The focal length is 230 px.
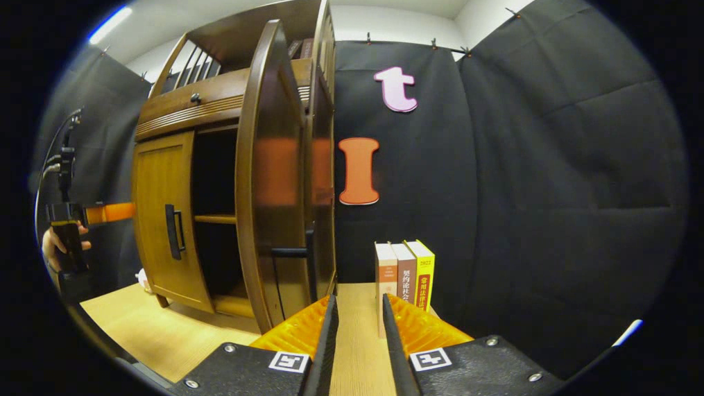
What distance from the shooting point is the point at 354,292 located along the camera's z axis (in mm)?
852

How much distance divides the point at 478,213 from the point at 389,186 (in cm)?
48.1

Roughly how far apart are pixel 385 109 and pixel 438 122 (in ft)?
0.909

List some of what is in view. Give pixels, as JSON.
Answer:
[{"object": "light wooden table", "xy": [146, 329]}]

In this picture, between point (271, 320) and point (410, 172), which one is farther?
point (410, 172)

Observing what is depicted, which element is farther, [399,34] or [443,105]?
[399,34]

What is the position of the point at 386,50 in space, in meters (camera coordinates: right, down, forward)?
(0.197, -0.966, 1.004)

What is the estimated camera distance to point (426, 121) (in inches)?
38.84

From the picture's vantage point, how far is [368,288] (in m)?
0.890

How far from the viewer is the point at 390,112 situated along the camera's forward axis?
98.9 centimetres

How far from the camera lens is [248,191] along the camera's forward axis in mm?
131

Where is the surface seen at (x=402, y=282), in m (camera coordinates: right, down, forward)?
(0.117, 0.225, 0.476)

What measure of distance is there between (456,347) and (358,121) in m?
1.035

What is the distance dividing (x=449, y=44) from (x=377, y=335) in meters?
1.755

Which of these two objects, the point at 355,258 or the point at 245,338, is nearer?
the point at 245,338

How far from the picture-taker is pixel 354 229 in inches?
39.19

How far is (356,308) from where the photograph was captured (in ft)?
2.304

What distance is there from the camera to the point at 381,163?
991 mm
